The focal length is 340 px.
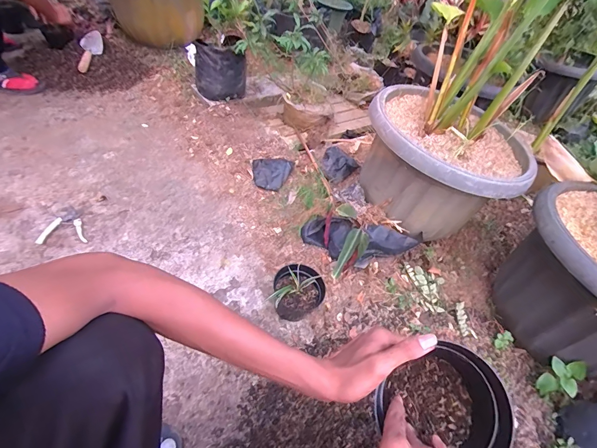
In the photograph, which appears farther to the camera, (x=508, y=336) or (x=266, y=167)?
(x=266, y=167)

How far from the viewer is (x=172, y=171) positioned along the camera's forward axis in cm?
122.5

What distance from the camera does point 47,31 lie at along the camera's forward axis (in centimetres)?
158.6

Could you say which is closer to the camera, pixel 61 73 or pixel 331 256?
pixel 331 256

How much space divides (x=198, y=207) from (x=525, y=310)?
97.4cm

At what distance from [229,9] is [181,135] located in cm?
51.1

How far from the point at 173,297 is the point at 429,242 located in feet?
3.121

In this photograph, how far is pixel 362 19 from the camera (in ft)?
8.075

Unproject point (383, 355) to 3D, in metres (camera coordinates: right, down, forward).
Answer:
(0.087, 0.135, 0.348)

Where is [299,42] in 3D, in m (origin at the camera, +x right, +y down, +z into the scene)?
(0.003, -0.700, 1.296)

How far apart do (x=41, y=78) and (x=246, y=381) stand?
1621mm

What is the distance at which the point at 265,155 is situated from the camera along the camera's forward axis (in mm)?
1355

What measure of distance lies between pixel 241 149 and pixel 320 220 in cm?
52.6

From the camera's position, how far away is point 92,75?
153.5 cm

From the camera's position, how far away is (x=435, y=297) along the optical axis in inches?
39.12

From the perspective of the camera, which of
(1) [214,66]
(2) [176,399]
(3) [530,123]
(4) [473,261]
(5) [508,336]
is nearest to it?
(2) [176,399]

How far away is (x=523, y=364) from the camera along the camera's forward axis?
0.903 meters

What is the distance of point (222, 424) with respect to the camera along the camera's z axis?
2.259 feet

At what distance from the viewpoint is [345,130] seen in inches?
65.85

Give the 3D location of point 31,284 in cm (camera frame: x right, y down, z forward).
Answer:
(-21.4, 4.9, 27.0)

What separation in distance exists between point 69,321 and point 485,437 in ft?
1.354

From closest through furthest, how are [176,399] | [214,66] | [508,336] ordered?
[176,399] < [508,336] < [214,66]

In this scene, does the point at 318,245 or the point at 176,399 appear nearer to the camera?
the point at 176,399
